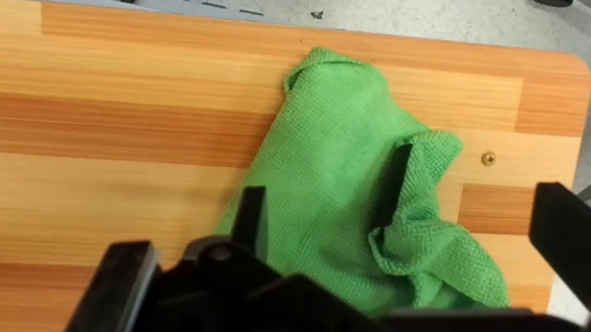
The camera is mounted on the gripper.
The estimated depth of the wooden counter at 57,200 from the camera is 27.3 cm.
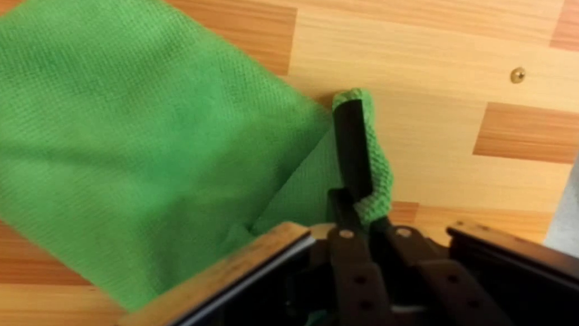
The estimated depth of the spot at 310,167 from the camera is 19.5 cm.
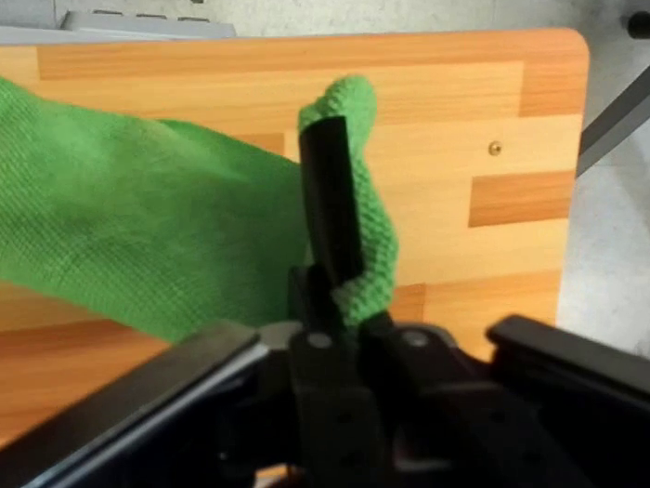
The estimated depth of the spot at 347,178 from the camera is 16.4 cm.
